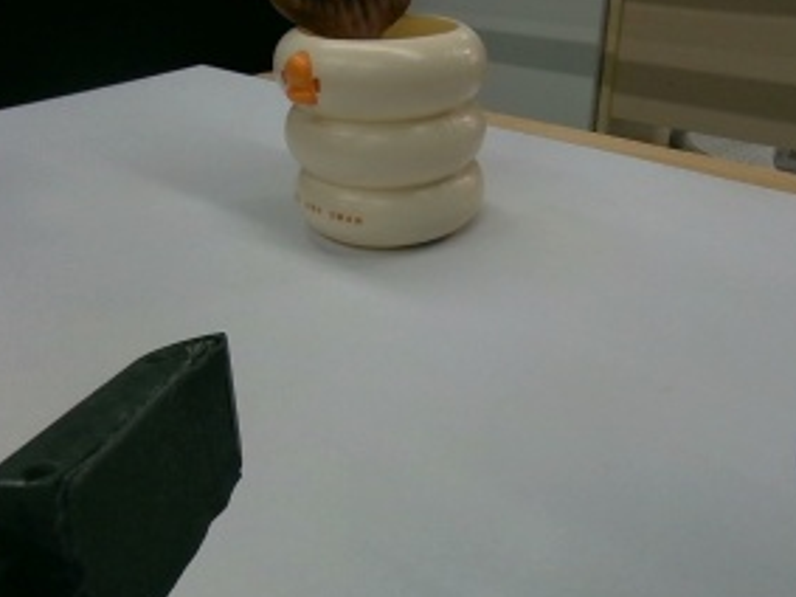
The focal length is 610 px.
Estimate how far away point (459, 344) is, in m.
0.249
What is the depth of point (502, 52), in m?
1.559
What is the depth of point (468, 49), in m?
0.283
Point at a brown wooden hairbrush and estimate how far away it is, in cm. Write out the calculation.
Pixel: (344, 9)
Edge pixels: (279, 9), (406, 9)
Size in pixels = 406 - 279 = 127 px
Actual size: about 6.1 cm
Distance = focal length * actual size / size in pixels = 610 * 6.1 / 127 = 29.3 cm
